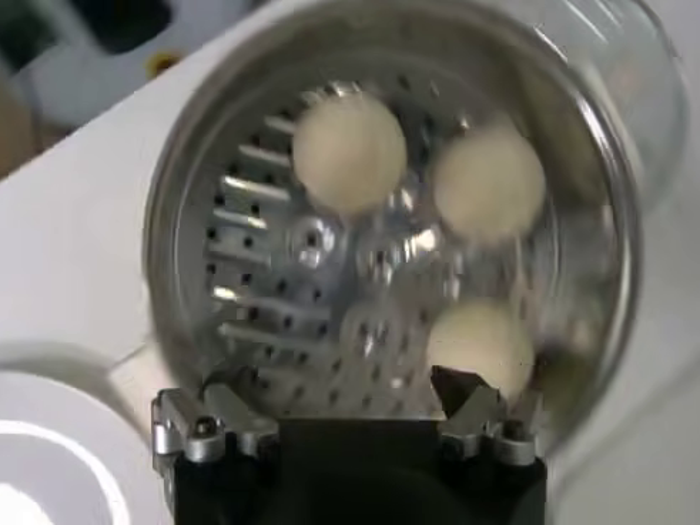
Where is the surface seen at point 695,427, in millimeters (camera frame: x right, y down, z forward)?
(398, 190, 560)

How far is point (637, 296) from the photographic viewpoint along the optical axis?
29.7cm

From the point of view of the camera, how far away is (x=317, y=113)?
0.950 ft

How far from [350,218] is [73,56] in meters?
0.846

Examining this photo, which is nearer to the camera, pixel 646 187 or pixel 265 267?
pixel 265 267

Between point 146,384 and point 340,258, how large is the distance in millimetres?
147

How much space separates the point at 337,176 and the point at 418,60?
11.8 centimetres

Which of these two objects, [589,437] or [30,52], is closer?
[589,437]

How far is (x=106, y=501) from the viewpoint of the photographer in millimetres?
422

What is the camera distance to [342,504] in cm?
12.2

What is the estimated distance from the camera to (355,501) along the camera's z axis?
124 millimetres

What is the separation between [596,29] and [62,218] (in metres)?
0.597

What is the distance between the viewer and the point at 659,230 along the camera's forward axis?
56.0cm

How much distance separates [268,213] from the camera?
12.41 inches

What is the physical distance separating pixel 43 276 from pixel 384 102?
0.344m

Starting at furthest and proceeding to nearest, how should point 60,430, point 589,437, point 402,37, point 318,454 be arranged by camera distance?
1. point 589,437
2. point 60,430
3. point 402,37
4. point 318,454

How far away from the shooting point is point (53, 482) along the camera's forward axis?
0.413m

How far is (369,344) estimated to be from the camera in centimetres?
33.5

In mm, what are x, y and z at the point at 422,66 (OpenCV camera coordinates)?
(52, -141, 339)

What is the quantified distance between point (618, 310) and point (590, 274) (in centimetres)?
3.7

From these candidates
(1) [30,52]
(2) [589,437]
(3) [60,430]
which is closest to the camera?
(3) [60,430]

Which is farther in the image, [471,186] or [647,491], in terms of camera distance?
[647,491]

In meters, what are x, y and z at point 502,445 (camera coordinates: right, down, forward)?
(0.048, 0.057, 0.149)
